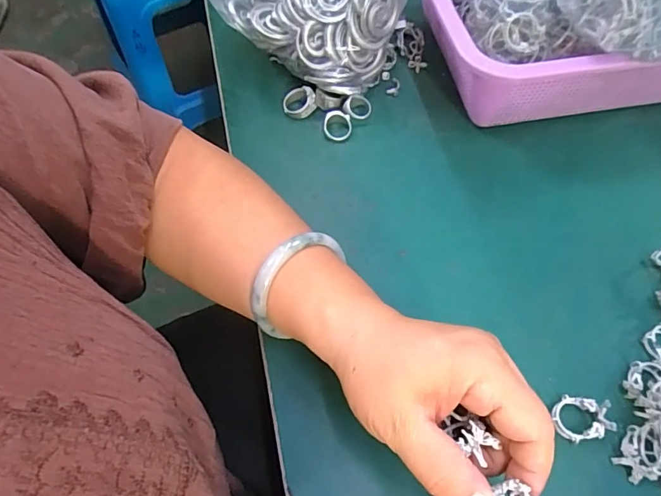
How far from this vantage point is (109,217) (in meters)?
0.256

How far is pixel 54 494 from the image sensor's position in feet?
0.526

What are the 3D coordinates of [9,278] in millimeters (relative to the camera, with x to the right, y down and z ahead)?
(-126, 12, 181)

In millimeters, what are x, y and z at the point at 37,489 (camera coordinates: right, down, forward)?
(-104, 86, 157)

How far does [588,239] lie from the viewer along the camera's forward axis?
331 mm

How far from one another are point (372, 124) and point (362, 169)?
0.050 meters

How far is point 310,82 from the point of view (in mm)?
388

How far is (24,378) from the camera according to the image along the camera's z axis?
0.166 meters

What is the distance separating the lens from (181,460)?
0.215 meters

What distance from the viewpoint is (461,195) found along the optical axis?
1.148 ft

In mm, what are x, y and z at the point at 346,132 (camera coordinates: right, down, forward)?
(14, -95, 384)

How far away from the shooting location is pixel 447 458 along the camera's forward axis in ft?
0.595

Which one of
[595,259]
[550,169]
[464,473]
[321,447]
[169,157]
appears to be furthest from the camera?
[550,169]

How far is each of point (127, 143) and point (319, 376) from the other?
0.578ft

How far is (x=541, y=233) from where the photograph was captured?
33.3 centimetres

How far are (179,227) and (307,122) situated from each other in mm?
163

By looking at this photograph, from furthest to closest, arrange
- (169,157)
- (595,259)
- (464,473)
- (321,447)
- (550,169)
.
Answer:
(550,169) → (595,259) → (169,157) → (321,447) → (464,473)

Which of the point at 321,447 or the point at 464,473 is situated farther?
the point at 321,447

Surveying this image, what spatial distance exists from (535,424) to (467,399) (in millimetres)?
29

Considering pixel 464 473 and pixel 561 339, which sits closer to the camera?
pixel 464 473

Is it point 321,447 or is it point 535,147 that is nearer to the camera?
point 321,447

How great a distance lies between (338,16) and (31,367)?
0.312 metres

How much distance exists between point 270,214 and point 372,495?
0.176 metres
